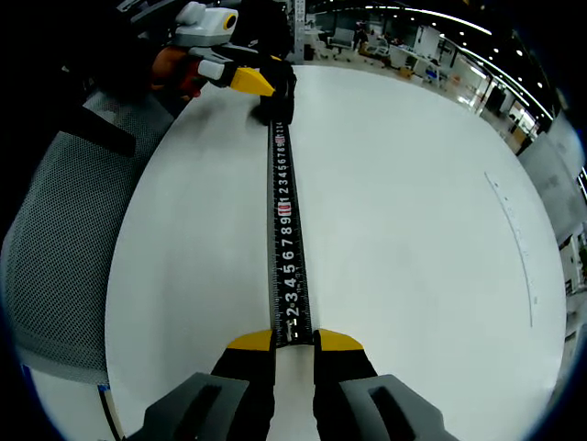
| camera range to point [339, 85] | 30 centimetres. |
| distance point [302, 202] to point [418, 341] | 16 centimetres. |
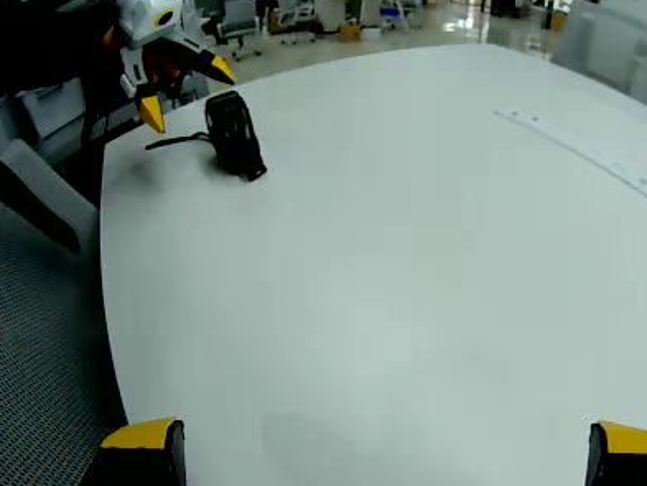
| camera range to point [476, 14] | 424 centimetres. |
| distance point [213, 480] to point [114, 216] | 33 centimetres. |
